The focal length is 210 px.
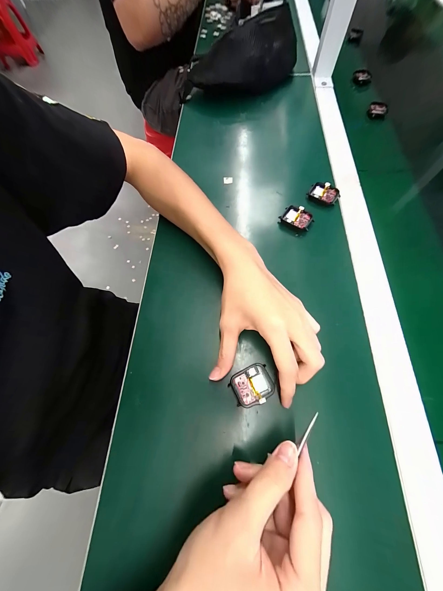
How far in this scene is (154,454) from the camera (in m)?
0.28

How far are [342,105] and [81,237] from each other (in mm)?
1431

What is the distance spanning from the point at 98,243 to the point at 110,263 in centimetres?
19.3

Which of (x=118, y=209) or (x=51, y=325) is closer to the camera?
(x=51, y=325)

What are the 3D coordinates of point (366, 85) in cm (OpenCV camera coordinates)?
(33.6, -48.5, 48.5)

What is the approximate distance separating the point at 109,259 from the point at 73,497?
3.965ft

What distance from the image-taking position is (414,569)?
248 mm

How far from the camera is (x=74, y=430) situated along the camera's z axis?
348 millimetres

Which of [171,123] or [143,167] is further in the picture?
[171,123]

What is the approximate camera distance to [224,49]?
0.44m

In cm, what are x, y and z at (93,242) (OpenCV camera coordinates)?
(-78.8, -32.9, 129.8)

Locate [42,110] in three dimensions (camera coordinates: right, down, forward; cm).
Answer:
(-18.6, -19.2, 21.8)

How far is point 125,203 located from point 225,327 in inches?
54.53

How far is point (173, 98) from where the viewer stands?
2.412 ft

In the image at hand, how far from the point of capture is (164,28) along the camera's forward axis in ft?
2.08

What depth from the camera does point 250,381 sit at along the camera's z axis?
24.1 centimetres

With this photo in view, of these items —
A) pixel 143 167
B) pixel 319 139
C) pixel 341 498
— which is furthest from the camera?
pixel 319 139

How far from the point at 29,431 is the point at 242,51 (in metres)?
0.77

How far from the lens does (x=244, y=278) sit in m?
0.24

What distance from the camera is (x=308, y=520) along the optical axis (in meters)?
0.15

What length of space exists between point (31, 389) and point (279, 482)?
1.251 feet

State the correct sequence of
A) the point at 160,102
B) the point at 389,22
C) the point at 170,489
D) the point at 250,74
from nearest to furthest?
the point at 170,489 → the point at 250,74 → the point at 160,102 → the point at 389,22

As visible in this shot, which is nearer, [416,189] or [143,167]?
[143,167]
